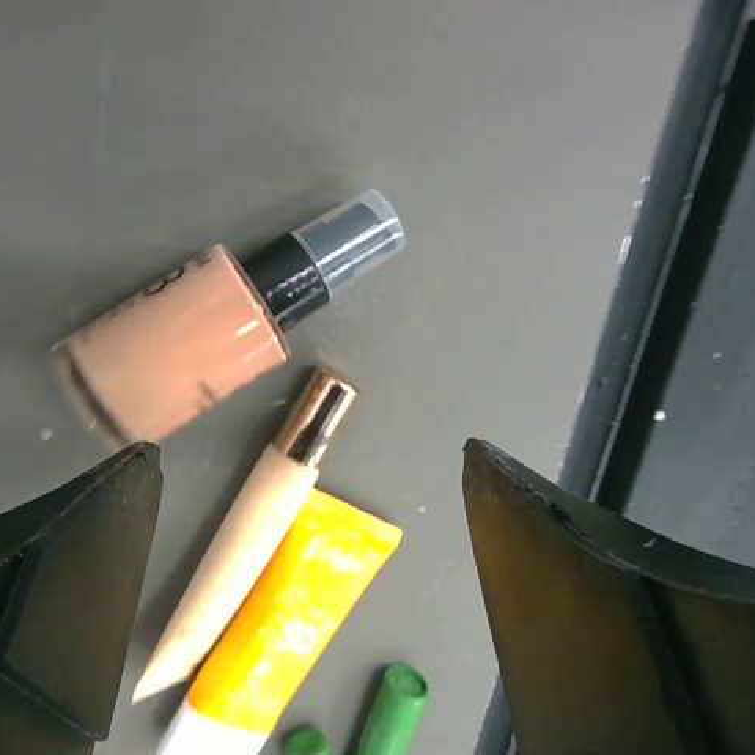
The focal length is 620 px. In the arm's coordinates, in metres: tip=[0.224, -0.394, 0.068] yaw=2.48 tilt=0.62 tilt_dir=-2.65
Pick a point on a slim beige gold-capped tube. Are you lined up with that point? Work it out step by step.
Slim beige gold-capped tube: pixel (282, 480)
Spot straight below the gripper: (266, 390)
Error right in the image ≈ 0.002 m
Error up in the image ≈ -0.025 m
Image right, in the arm's axes = (cos(yaw), sin(yaw)) = (cos(2.48), sin(2.48)) = (-0.789, 0.614)
Image up, in the arm's axes = (-sin(yaw), cos(yaw)) = (-0.614, -0.789)
Move = error right × image right + error up × image up = 0.002 × (-0.789, 0.614) + (-0.025) × (-0.614, -0.789) = (0.014, 0.021) m
New position = tip + move = (0.224, -0.394) + (0.014, 0.021) = (0.238, -0.373) m
Distance to move = √(0.014² + 0.021²) = 0.025 m
Lined up (within 0.02 m)? 0.025 ≥ 0.02, so no
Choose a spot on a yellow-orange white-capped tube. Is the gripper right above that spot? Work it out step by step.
Yellow-orange white-capped tube: pixel (334, 549)
Spot straight below the gripper: (266, 390)
Error right in the image ≈ 0.020 m
Error up in the image ≈ -0.057 m
Image right, in the arm's axes = (cos(yaw), sin(yaw)) = (cos(2.48), sin(2.48)) = (-0.789, 0.614)
Image up, in the arm's axes = (-sin(yaw), cos(yaw)) = (-0.614, -0.789)
Move = error right × image right + error up × image up = 0.020 × (-0.789, 0.614) + (-0.057) × (-0.614, -0.789) = (0.019, 0.057) m
New position = tip + move = (0.224, -0.394) + (0.019, 0.057) = (0.243, -0.337) m
Distance to move = √(0.019² + 0.057²) = 0.060 m
Lined up (within 0.02 m)? 0.060 ≥ 0.02, so no
